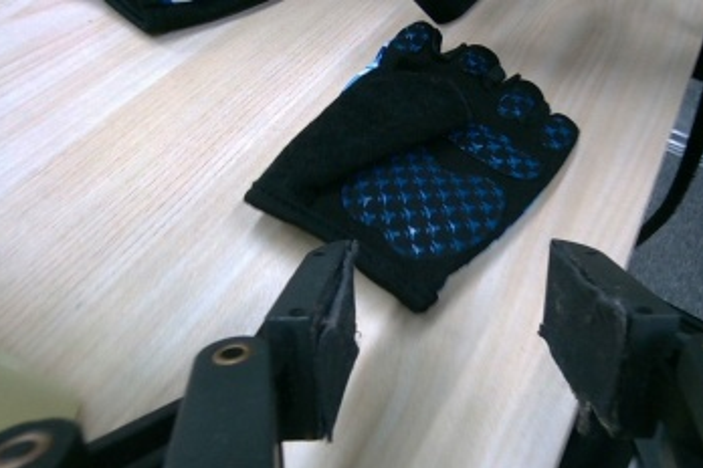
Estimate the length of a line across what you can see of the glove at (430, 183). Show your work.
True size ≈ 7.4 cm
Edge pixels: (342, 94), (490, 243)
Apparent size = √((490 − 342)² + (243 − 94)²) = 210 px
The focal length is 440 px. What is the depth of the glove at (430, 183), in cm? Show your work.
Depth = focal length × true size / apparent size = 440 × 7.4 / 210 = 15.5 cm
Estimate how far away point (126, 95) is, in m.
0.166
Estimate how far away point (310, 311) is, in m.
0.072
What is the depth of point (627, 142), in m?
0.185
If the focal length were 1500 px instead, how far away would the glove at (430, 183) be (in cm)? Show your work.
Depth = focal length × true size / apparent size = 1500 × 7.4 / 210 = 52.9 cm
